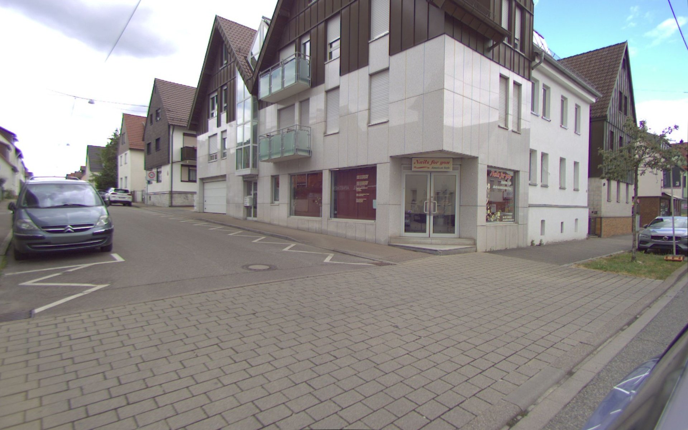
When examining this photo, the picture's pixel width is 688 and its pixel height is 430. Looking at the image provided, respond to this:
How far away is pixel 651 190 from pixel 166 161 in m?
45.3

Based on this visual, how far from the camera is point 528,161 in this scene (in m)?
13.6

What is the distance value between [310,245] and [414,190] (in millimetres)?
8333

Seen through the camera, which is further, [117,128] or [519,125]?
[117,128]

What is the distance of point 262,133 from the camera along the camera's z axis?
59.9 ft

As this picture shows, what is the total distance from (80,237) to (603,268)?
1252 cm

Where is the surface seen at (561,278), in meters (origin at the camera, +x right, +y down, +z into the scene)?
(4.79, 1.40, 7.67)

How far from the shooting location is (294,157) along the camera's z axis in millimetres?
15792

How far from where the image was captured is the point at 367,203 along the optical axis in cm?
1297

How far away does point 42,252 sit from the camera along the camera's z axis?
24.9ft

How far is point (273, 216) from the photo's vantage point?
17362 millimetres

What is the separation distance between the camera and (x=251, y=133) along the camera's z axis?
18.3 metres

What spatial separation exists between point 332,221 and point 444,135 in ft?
18.2

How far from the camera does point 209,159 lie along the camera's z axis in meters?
24.3

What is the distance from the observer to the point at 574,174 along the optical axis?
17.2 m

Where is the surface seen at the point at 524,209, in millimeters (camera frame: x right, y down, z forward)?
(6993, -54, 13462)

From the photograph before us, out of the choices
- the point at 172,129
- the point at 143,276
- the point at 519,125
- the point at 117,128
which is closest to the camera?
the point at 143,276

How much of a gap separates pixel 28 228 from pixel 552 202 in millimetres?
17573

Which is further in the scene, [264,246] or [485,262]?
[264,246]

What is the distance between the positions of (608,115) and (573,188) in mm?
6716

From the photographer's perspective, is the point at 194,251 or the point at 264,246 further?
the point at 264,246

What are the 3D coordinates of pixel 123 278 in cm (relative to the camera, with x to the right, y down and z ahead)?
(-378, 113, 624)

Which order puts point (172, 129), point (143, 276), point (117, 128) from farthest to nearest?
point (117, 128) > point (172, 129) > point (143, 276)
